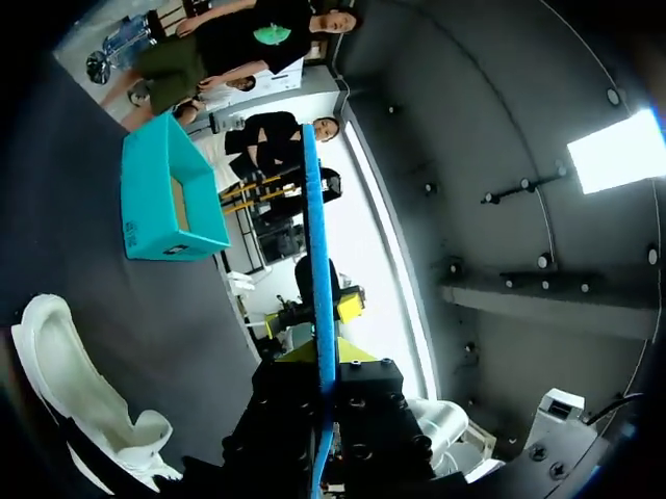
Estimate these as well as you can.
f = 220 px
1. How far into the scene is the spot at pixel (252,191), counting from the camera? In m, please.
Its depth is about 2.60 m.
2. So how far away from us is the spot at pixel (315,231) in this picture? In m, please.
Maybe 0.08 m.
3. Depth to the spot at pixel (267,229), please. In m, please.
That's 2.72 m.
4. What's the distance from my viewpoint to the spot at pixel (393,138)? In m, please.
I'd say 3.20 m.
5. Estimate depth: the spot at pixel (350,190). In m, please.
About 3.33 m from the camera.
